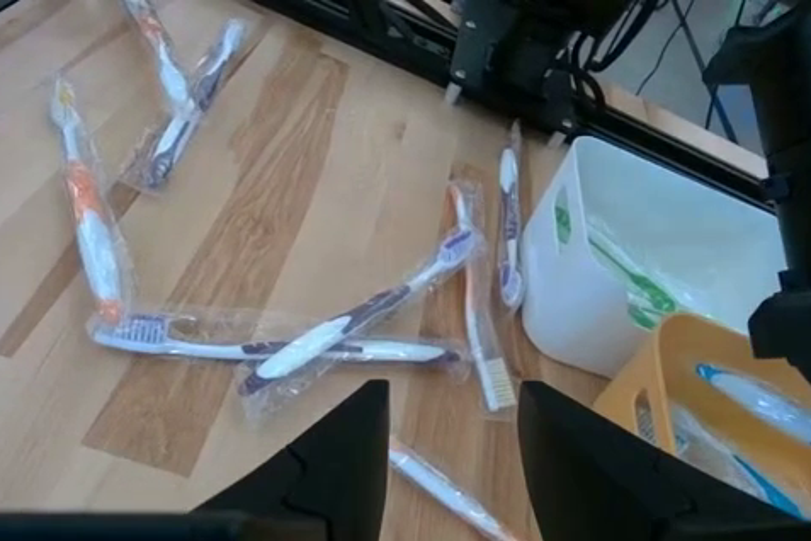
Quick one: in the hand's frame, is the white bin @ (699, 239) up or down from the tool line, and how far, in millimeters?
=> 42 mm down.
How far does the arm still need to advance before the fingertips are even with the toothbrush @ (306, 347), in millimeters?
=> 154 mm.
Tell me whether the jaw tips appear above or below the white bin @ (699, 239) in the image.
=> Below.
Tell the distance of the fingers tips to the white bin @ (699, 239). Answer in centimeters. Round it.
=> 39 cm.
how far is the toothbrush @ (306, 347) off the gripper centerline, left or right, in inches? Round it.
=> 2 in left.
